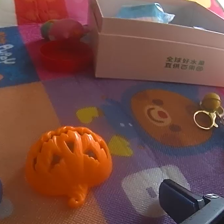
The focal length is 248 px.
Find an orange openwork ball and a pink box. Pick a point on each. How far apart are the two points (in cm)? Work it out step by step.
Orange openwork ball: pixel (68, 164), depth ≈ 14.5 cm
Pink box: pixel (174, 58), depth ≈ 24.8 cm
Gap across the image ≈ 14.4 cm
Depth gap = 24.8 − 14.5 = 10.3 cm
Total distance = √(gap across the image² + depth gap²) = √(14.4² + 10.3²) = 17.7 cm
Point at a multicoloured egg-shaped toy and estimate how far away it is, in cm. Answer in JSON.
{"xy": [62, 28], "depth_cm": 31.6}
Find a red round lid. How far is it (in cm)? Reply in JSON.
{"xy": [62, 56], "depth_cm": 29.5}
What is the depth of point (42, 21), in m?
0.417
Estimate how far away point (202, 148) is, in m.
0.191
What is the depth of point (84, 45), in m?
0.308
